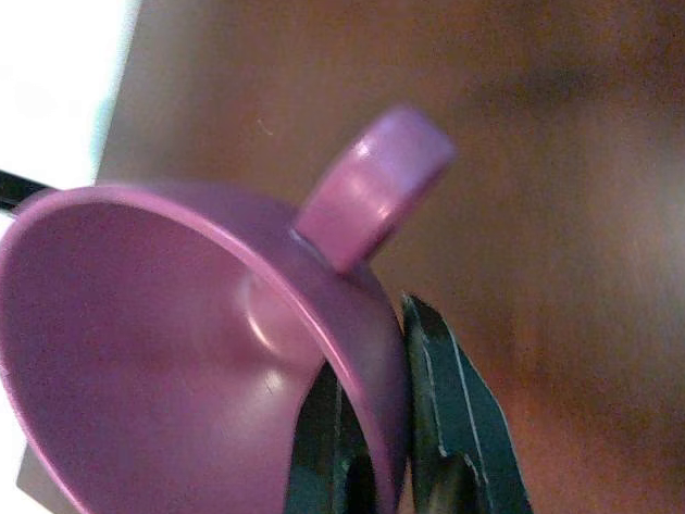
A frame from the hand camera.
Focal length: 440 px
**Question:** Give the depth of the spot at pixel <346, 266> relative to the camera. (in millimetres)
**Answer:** around 71 millimetres

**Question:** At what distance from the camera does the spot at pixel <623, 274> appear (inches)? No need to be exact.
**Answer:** around 6 inches

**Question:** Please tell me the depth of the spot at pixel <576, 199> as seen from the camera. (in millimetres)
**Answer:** around 168 millimetres

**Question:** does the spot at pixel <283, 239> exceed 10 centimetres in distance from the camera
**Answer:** no

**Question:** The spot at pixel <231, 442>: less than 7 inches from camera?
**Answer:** yes

